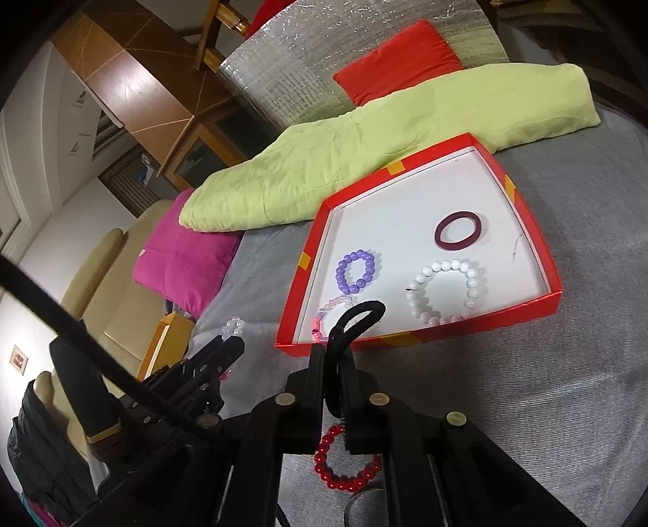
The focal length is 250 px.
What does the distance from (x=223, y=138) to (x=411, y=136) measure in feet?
2.63

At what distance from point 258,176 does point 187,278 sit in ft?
0.97

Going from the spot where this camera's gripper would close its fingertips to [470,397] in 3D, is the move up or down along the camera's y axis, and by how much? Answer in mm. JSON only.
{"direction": "down", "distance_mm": 39}

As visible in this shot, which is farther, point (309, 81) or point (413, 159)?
point (309, 81)

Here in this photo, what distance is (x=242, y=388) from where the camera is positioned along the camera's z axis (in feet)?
0.95

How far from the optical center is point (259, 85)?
72.8 cm

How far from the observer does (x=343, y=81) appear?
0.65 meters

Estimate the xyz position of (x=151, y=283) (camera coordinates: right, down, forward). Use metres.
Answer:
(-0.508, -0.005, 0.583)

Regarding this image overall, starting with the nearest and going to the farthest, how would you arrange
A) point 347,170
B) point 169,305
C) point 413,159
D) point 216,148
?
point 413,159
point 347,170
point 169,305
point 216,148

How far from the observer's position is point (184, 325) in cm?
51.6

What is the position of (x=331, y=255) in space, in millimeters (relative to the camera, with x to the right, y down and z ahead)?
(4, -41, 338)

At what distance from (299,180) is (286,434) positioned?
0.41 meters

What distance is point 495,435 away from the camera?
109mm

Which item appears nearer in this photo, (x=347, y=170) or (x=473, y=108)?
(x=473, y=108)

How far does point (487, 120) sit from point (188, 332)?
0.71 metres

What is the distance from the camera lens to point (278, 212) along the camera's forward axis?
43.9cm

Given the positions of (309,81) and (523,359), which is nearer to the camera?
(523,359)

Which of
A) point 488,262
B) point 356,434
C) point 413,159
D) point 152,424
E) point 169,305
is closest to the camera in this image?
point 356,434

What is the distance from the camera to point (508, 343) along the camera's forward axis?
0.14m

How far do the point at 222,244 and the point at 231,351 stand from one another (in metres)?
0.45

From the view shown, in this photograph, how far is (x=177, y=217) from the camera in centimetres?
61.8

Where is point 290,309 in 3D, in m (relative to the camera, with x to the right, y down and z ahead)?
(-0.045, 0.028, 0.290)

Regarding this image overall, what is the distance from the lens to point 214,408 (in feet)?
0.44

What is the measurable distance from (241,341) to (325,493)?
0.15 m

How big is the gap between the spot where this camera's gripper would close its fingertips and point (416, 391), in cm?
8.5

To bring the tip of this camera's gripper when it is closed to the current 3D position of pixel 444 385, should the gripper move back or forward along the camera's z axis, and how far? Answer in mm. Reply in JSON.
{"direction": "forward", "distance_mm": 25}

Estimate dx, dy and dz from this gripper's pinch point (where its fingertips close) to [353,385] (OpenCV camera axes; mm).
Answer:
(8, 1, -42)
